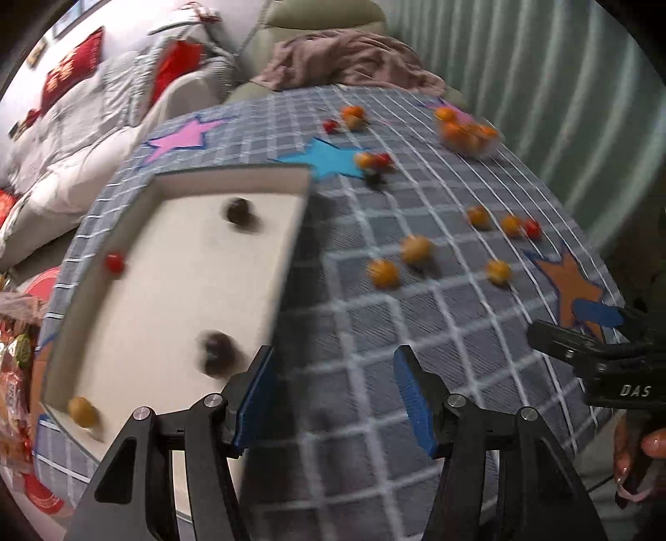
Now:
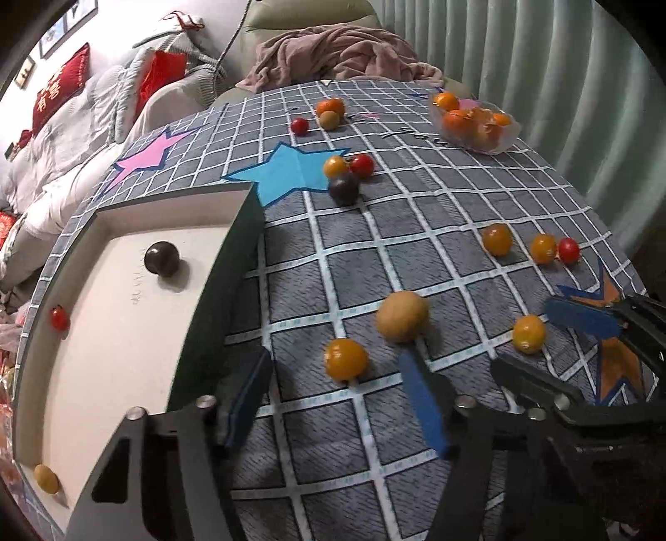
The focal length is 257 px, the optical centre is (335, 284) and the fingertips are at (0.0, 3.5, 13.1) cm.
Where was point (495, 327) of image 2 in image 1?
[475, 266]
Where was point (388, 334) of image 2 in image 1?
[408, 259]
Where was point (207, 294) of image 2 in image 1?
[289, 237]
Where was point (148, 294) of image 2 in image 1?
[224, 238]
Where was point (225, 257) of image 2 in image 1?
[298, 213]
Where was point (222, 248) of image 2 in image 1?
[296, 206]
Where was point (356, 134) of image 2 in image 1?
[374, 137]
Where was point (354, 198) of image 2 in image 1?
[376, 182]
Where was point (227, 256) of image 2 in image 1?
[299, 212]
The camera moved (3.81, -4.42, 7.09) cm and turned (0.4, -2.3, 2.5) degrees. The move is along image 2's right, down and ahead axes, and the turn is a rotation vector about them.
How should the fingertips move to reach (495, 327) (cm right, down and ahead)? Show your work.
In image 1: (475, 266)
Lens distortion: too large to triangulate
Estimated depth ≈ 12.9 cm
Right of the camera ≈ 9.4 cm
Down from the camera ≈ 2.5 cm
Offset = (right, down, depth) - fingertips = (9.4, 2.5, 12.9) - (0.0, 3.5, 13.1) = (9.4, -1.0, -0.2) cm
Would the fingertips close on that exact spot? no
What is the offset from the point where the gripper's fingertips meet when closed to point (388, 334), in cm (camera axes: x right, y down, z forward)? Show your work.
In image 1: (408, 259)
Lens distortion: small
Corrected for the turn = (408, 259) rotated by (-0.4, 2.3, -2.5) degrees = (418, 257)
Parallax in y = 257 - 334 = -77 px
Pixels from centre = 257 - 284 = -27 px
Depth = (focal length · move down - pixels from centre · move ahead) / parallax = (257 · (-4.42) - (-27) · 7.09) / (-77) = (-1135.94 - (-191.43)) / (-77) = -944.51 / (-77) = 12.3 cm
Right of the camera = (x - centre x) · depth / focal length = (388 - 335) · 12.3 / 257 = 2.5 cm
Down from the camera = (y - centre y) · depth / focal length = (334 - 284) · 12.3 / 257 = 2.4 cm
Offset = (right, down, depth) - fingertips = (2.5, 2.4, 12.3) - (0.0, 3.5, 13.1) = (2.5, -1.1, -0.8) cm
Would the fingertips close on that exact spot? maybe
